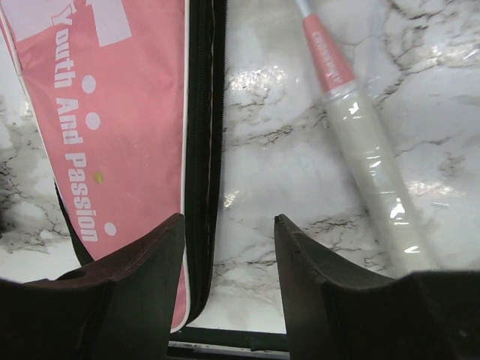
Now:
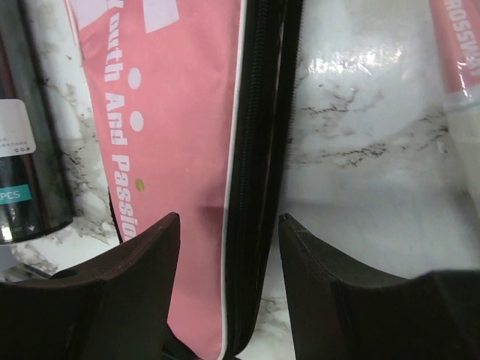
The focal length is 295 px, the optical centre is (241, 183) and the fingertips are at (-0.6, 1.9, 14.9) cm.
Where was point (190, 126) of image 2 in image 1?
[147, 120]
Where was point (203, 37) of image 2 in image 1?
[155, 50]
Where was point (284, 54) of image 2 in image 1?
[215, 65]
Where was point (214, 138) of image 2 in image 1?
[169, 128]
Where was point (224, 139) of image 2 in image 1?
[178, 130]
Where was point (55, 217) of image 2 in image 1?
out of view
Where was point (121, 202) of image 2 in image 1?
[76, 198]
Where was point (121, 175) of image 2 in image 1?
[77, 172]
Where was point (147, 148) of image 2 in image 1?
[105, 143]
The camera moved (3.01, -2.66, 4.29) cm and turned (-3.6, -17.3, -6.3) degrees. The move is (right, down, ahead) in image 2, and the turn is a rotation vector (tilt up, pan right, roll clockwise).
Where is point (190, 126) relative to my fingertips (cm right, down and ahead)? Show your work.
Same point in image 1: (147, 120)
Lens distortion: small
With the camera's turn undone = (147, 120) rotated by (3.6, 17.3, 6.3) degrees = (246, 99)
Parallax in x = 246 - 190 = 56 px
Pixels from centre = 246 - 241 = 5 px
Depth = (focal length * move right - pixels from centre * move ahead) / parallax = (295 * 3.01 - 5 * 4.29) / 56 = (887.95 - 21.45) / 56 = 866.5 / 56 = 15.5 cm
Right of the camera = (x - centre x) * depth / focal length = (190 - 241) * 15.5 / 295 = -2.7 cm
Down from the camera = (y - centre y) * depth / focal length = (126 - 183) * 15.5 / 295 = -3.0 cm
From the fingertips = (right, down, depth) - fingertips = (-2.7, -3.0, 15.5) - (-0.6, 1.9, 14.9) = (-2.1, -4.9, 0.6) cm
Is that point where the fingertips would close? no
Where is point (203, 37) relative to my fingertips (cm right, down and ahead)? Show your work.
Same point in image 1: (155, 50)
Lens distortion: small
With the camera's turn undone = (155, 50) rotated by (3.6, 17.3, 6.3) degrees = (261, 28)
Parallax in x = 261 - 203 = 58 px
Pixels from centre = 261 - 241 = 20 px
Depth = (focal length * move right - pixels from centre * move ahead) / parallax = (295 * 3.01 - 20 * 4.29) / 58 = (887.95 - 85.8) / 58 = 802.15 / 58 = 13.8 cm
Right of the camera = (x - centre x) * depth / focal length = (203 - 241) * 13.8 / 295 = -1.8 cm
Down from the camera = (y - centre y) * depth / focal length = (37 - 183) * 13.8 / 295 = -6.8 cm
From the fingertips = (right, down, depth) - fingertips = (-1.8, -6.8, 13.8) - (-0.6, 1.9, 14.9) = (-1.2, -8.7, -1.1) cm
Is that point where the fingertips would close? no
